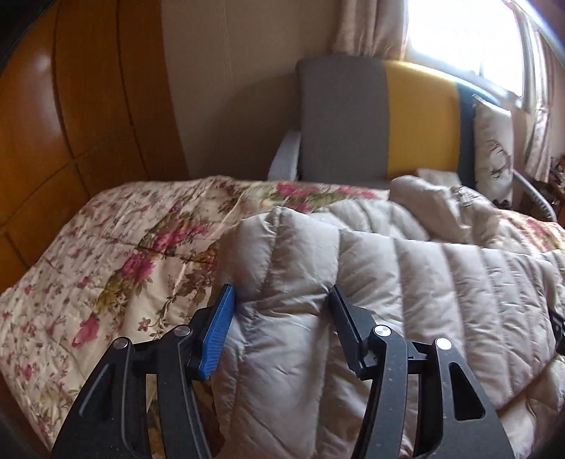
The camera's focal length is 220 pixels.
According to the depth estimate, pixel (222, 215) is twelve inches from the camera.
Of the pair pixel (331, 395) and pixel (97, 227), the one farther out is pixel (97, 227).
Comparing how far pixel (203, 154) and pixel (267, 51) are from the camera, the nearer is pixel (267, 51).
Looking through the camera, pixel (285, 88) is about thirty-eight inches away.
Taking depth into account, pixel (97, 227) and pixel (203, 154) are forty-four inches apart.
